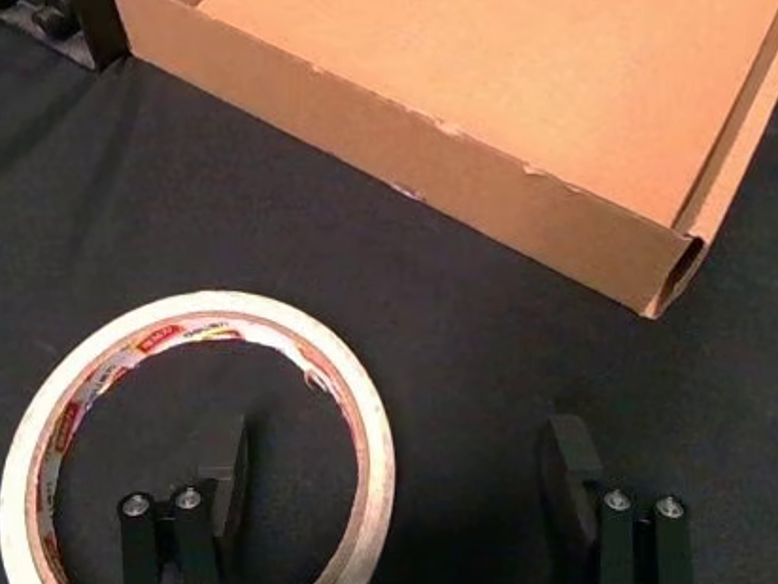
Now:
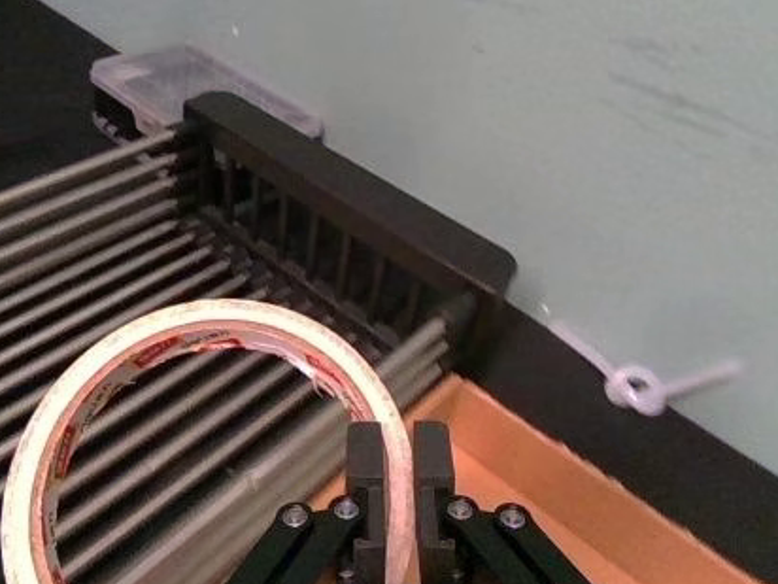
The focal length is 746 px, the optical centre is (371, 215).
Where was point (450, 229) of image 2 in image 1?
out of view
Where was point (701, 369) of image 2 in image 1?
out of view
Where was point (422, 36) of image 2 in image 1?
out of view
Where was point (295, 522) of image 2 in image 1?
on the gripper
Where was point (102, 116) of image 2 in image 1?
out of view
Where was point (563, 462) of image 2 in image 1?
out of view
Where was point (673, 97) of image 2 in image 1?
out of view
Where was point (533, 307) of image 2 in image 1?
out of view
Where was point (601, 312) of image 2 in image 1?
out of view
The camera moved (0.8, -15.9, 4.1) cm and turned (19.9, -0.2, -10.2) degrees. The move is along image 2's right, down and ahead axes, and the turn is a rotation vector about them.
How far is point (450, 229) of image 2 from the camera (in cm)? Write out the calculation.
Match in image 1: out of view, so can't triangulate
Estimated depth ≈ 35.2 cm
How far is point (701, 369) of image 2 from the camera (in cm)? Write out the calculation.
Match in image 1: out of view, so can't triangulate
Estimated depth ≈ 37.3 cm
